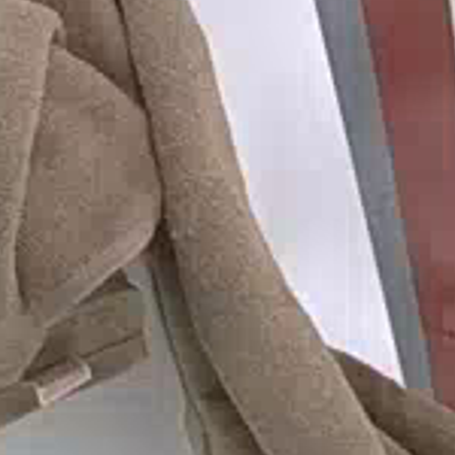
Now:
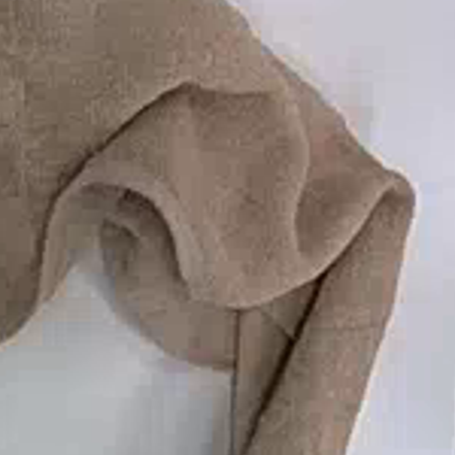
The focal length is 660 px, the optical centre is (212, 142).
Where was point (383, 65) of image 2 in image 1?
out of view
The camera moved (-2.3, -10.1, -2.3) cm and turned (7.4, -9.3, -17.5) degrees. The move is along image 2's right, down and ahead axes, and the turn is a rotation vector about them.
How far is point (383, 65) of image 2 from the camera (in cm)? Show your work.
Match in image 1: out of view, so can't triangulate
Depth by eye ≈ 39.6 cm
